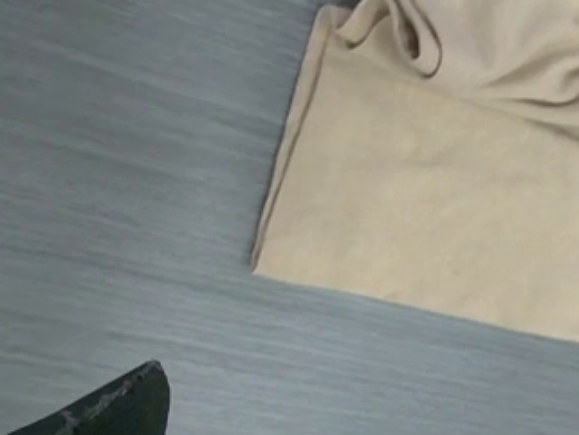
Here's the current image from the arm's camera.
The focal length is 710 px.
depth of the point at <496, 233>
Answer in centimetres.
~30.5 cm

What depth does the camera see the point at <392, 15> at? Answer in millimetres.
~262 mm

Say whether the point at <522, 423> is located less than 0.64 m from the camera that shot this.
Yes

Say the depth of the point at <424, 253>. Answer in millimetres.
~301 mm

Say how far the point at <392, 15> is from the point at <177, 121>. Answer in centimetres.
~8.9 cm

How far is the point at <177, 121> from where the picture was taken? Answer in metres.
~0.279 m

